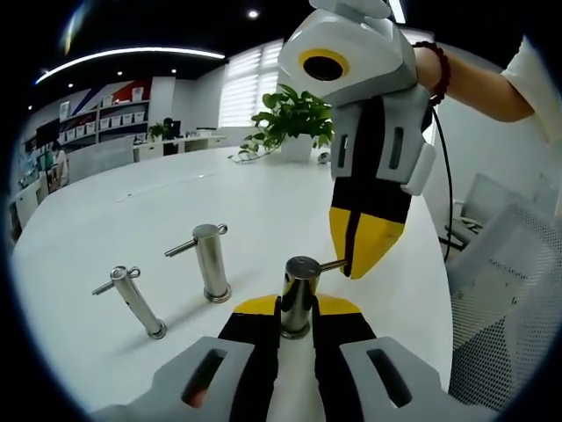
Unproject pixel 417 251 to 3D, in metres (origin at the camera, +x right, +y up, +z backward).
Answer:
(0.187, -0.056, -0.232)

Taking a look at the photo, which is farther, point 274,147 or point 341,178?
point 274,147

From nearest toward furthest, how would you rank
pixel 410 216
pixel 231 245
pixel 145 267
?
pixel 145 267, pixel 231 245, pixel 410 216

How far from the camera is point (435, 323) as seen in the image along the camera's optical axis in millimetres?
116

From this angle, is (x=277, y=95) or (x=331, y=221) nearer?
(x=331, y=221)

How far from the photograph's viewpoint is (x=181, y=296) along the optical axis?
130mm

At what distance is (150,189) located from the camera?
1.140ft

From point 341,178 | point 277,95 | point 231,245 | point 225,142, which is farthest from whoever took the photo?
point 225,142

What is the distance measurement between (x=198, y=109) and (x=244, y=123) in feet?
6.55

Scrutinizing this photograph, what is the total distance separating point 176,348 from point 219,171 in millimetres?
518

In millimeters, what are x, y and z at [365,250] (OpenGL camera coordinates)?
(43, -21, -104)

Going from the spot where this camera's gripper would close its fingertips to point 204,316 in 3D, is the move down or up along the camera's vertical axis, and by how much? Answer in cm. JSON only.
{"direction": "down", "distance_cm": 2.2}

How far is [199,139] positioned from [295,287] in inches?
132.00

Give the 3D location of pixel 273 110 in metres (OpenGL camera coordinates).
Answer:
(-0.095, 0.493, -0.778)

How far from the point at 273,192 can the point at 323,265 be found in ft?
0.99

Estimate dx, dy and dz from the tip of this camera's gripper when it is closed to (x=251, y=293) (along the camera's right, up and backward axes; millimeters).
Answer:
(-41, -11, -35)

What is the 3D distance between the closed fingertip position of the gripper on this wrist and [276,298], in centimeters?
1.9

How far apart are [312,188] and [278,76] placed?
2982 mm

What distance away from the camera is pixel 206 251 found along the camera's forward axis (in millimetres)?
114

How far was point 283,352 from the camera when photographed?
0.10 metres

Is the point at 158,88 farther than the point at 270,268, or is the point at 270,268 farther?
the point at 158,88

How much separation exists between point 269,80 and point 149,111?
3.27 m

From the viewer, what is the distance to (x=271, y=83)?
263.3 cm

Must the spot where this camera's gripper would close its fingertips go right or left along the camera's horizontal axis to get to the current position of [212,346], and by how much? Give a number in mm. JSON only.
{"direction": "left", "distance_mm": 34}

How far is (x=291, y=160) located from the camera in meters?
0.78

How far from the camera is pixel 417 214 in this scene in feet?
1.25

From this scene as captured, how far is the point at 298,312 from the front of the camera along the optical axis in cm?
10.5
